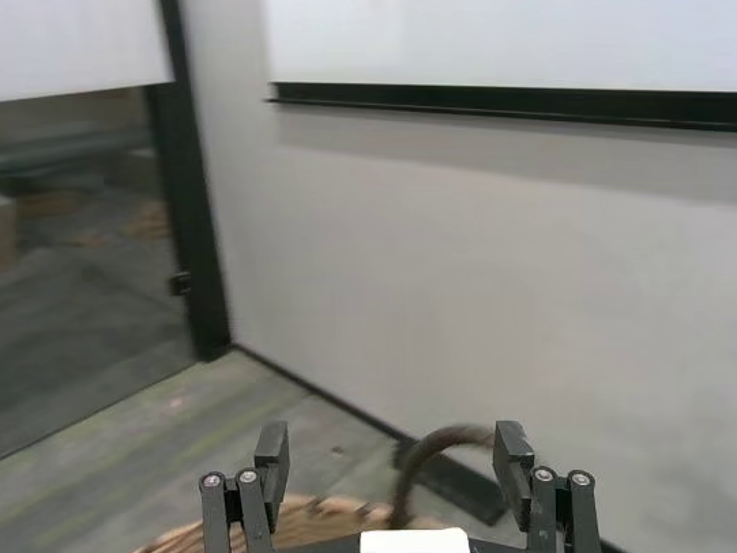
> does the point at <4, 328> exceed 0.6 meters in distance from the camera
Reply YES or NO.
YES
